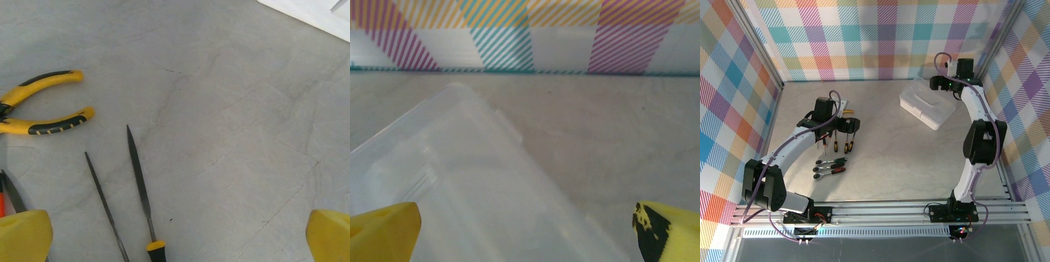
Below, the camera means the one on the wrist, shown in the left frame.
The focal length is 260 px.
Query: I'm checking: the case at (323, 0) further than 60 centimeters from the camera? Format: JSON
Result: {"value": false}
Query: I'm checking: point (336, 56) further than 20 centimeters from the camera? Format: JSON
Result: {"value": true}
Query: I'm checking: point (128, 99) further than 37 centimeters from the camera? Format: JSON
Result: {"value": false}
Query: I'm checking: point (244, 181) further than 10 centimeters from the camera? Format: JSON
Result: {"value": true}
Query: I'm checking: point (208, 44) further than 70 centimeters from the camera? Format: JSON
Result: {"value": false}
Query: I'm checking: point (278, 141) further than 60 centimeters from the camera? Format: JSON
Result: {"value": false}
